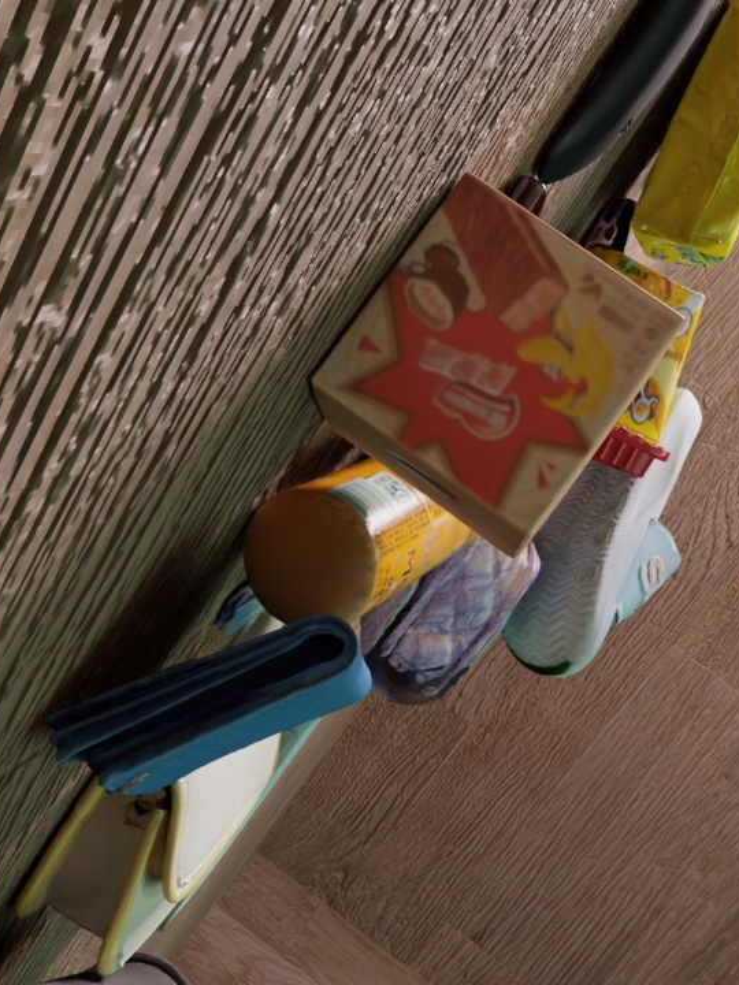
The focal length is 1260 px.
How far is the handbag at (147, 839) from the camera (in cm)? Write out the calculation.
Endpoints: (280, 730), (94, 970)
Actual size ≈ 14.8 cm
Size in the image = sqrt((280 - 94)^2 + (970 - 730)^2) = 304 px
Depth = focal length * actual size / size in the image = 1260 * 14.8 / 304 = 61.3 cm
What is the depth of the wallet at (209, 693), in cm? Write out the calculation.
Endpoints: (57, 758), (358, 639)
Actual size ≈ 11.9 cm
Size in the image = sqrt((358 - 57)^2 + (758 - 639)^2) = 324 px
Depth = focal length * actual size / size in the image = 1260 * 11.9 / 324 = 46.3 cm
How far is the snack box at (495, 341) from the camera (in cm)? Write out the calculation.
Endpoints: (571, 238), (400, 477)
Actual size ≈ 10.7 cm
Size in the image = sqrt((571 - 400)^2 + (477 - 238)^2) = 294 px
Depth = focal length * actual size / size in the image = 1260 * 10.7 / 294 = 45.9 cm
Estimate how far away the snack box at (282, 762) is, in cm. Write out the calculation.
Endpoints: (305, 723), (159, 931)
Actual size ≈ 16.9 cm
Size in the image = sqrt((305 - 159)^2 + (931 - 723)^2) = 254 px
Depth = focal length * actual size / size in the image = 1260 * 16.9 / 254 = 83.8 cm
